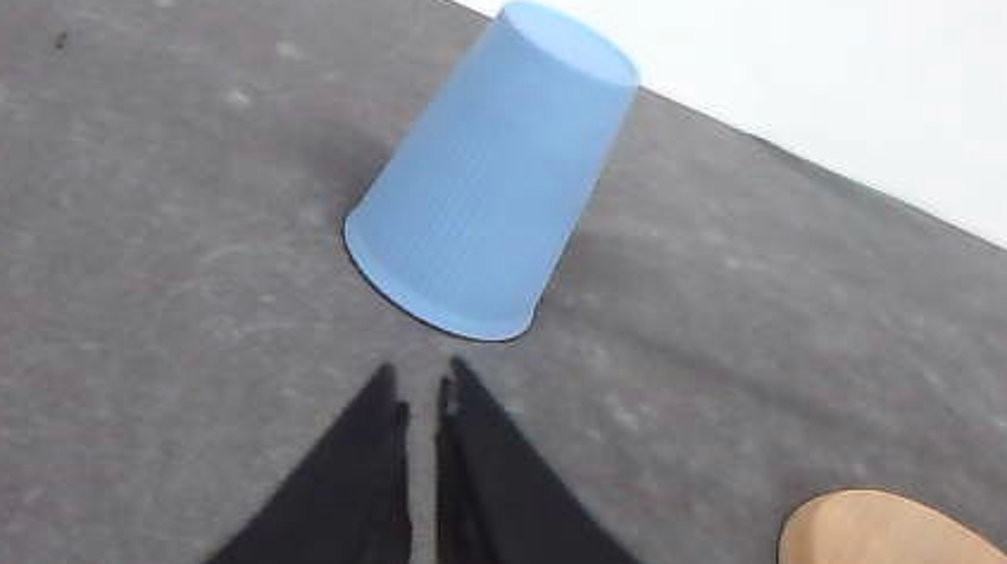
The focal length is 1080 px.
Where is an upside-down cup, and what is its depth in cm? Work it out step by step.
Pixel: (486, 172)
Edges: (414, 318), (566, 16)
Size in pixels = √((566 − 414)² + (318 − 16)²) = 338 px
True size ≈ 12.5 cm
Depth = focal length × true size / size in pixels = 1080 × 12.5 / 338 = 39.9 cm
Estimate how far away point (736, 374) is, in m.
0.476
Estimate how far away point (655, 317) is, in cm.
48.7
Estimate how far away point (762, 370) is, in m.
0.492
